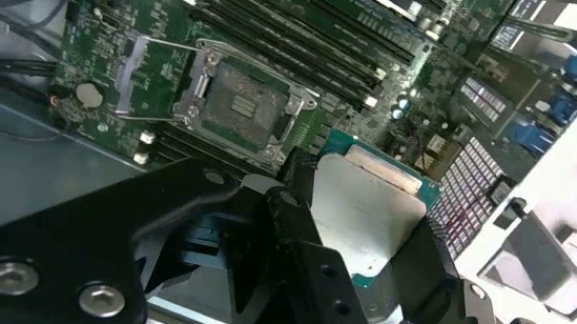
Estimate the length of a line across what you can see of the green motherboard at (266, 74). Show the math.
Physical span ≈ 32.7 cm
Edges: (57, 74), (465, 74)
Span in the image = 465 - 57 = 408 px
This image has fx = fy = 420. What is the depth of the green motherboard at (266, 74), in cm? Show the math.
Depth = focal length × physical span / span in the image = 420 × 32.7 / 408 = 33.7 cm
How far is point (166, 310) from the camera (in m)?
0.260
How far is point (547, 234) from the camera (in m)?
0.323
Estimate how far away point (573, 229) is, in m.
0.411
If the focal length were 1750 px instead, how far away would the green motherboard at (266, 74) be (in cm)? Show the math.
Depth = focal length × physical span / span in the image = 1750 × 32.7 / 408 = 140.3 cm
